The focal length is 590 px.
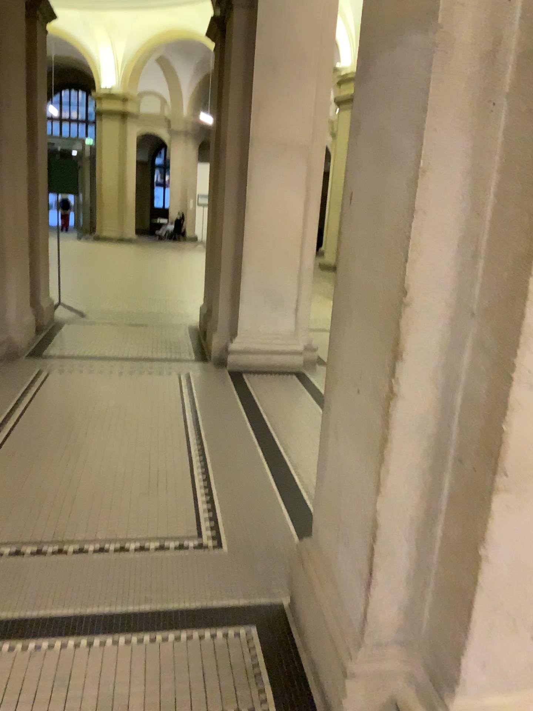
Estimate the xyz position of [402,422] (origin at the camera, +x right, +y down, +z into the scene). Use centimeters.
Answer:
(33, 18, 144)

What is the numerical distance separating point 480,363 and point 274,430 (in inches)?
105

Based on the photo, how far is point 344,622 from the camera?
1.65 m

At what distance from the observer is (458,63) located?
1.27 meters

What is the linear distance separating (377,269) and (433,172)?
11.5 inches

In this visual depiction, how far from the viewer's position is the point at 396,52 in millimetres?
1429

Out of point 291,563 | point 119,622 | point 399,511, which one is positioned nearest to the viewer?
point 399,511

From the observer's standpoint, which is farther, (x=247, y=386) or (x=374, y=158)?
(x=247, y=386)

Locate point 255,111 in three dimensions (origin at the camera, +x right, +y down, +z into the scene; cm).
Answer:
(-8, -196, 490)

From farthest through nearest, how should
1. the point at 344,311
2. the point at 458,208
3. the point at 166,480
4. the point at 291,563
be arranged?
1. the point at 166,480
2. the point at 291,563
3. the point at 344,311
4. the point at 458,208

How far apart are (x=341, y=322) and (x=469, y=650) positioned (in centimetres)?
92

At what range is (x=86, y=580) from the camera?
7.24 feet

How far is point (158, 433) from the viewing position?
3.71 metres

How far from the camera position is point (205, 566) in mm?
2357

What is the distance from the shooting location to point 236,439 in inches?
147

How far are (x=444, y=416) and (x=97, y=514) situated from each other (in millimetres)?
1813

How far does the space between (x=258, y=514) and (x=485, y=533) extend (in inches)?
63.0

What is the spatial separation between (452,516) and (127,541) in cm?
152

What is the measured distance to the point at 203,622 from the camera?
2045mm

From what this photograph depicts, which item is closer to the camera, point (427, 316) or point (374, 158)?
point (427, 316)

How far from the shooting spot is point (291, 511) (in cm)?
287

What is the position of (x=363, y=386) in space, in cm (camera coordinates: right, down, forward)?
(27, 10, 160)
